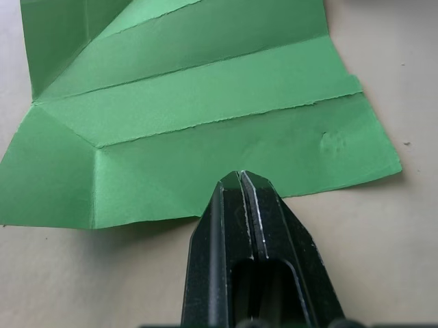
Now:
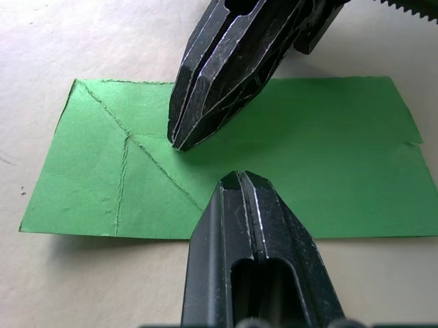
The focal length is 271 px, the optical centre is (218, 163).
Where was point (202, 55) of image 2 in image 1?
moved
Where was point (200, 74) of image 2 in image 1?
moved
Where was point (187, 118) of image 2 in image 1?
moved
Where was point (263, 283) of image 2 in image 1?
on the gripper
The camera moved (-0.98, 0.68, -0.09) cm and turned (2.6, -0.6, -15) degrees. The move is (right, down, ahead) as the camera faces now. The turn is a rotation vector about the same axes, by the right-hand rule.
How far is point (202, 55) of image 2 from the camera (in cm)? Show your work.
Match in image 1: it moved, so can't triangulate
Estimated depth ≈ 9.6 cm
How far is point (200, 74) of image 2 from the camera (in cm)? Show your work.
Match in image 1: it moved, so can't triangulate
Estimated depth ≈ 9.4 cm
